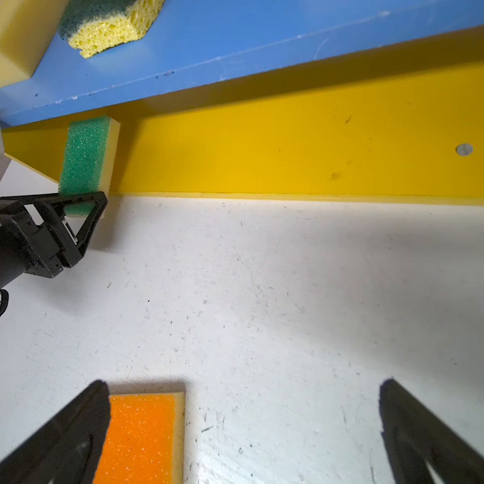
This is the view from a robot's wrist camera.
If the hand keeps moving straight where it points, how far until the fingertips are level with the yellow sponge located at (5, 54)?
around 20.9cm
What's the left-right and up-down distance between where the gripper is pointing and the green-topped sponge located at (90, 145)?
left by 18.3cm, up by 3.2cm
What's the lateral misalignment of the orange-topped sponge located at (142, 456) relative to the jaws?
left by 7.9cm
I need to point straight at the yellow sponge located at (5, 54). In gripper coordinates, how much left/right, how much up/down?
left by 19.8cm, up by 11.3cm
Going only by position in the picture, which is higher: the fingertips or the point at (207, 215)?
the point at (207, 215)
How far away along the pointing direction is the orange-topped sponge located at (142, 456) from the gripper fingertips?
around 5.8cm
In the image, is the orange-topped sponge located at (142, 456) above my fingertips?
no
